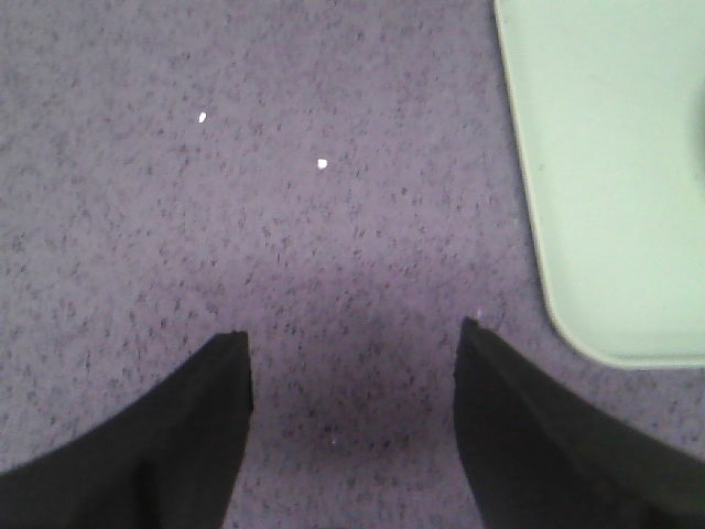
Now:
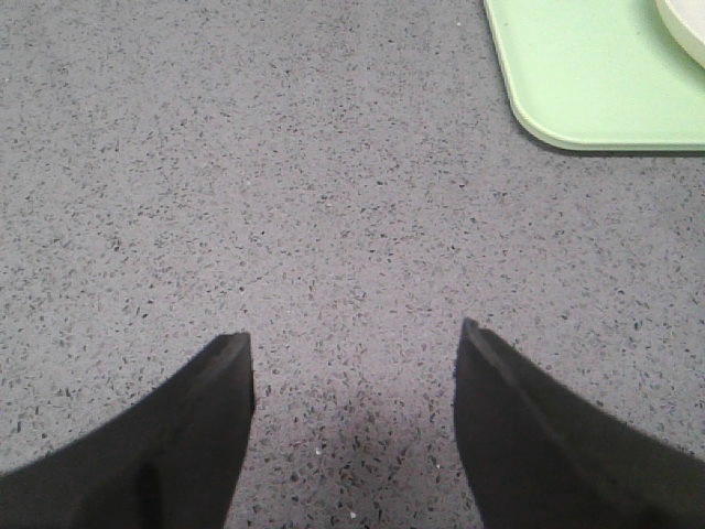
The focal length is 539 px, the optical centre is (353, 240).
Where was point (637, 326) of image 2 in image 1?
out of view
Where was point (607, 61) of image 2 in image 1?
[657, 219]
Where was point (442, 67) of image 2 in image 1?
[464, 231]
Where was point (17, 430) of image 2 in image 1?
out of view
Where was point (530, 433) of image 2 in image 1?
on the gripper
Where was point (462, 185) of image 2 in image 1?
hidden
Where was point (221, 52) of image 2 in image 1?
[205, 213]
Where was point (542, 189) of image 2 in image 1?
hidden
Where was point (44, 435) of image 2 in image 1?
out of view
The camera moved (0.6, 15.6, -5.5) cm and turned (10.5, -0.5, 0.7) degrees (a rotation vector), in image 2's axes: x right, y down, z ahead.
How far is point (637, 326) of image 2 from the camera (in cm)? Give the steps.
In image 1: out of view, so can't triangulate
Depth by eye ≈ 25.2 cm
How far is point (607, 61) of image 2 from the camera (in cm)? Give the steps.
In image 1: (657, 219)
Lens distortion: small
With the camera's turn undone = (657, 219) rotated by (-10.5, 0.5, -0.7) degrees = (666, 315)
Disparity in y = 315 - 61 = 254 px
Pixels from centre = 315 - 240 = 75 px
Depth = (focal length × move down - pixels from centre × move ahead) / disparity = (539 × 15.6 - 75 × (-5.5)) / 254 = (8408.4 - (-412.5)) / 254 = 8820.9 / 254 = 34.7 cm
